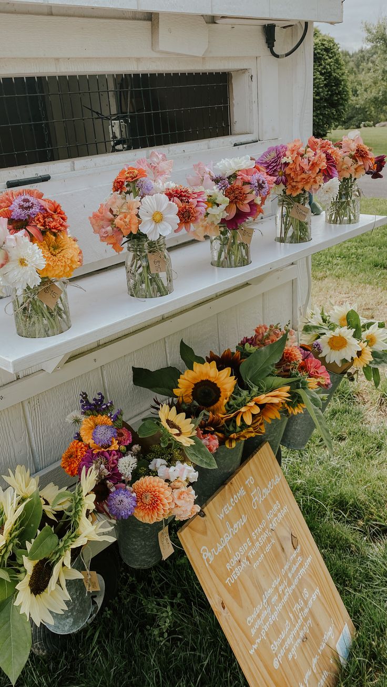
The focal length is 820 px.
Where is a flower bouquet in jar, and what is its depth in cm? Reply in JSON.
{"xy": [140, 225], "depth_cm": 170.2}
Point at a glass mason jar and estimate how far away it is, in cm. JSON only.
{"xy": [149, 269], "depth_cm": 178.2}
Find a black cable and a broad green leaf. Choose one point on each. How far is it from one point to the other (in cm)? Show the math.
Black cable: pixel (272, 40), depth: about 223.9 cm
Broad green leaf: pixel (317, 420), depth: about 204.2 cm
Gap across the image: about 102.4 cm
Depth gap = 223.9 - 204.2 = 19.7 cm
Distance = sqrt(gap across the image^2 + depth gap^2) = sqrt(102.4^2 + 19.7^2) = 104.3 cm
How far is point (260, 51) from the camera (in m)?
2.238
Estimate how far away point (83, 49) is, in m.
1.817
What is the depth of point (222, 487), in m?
2.031
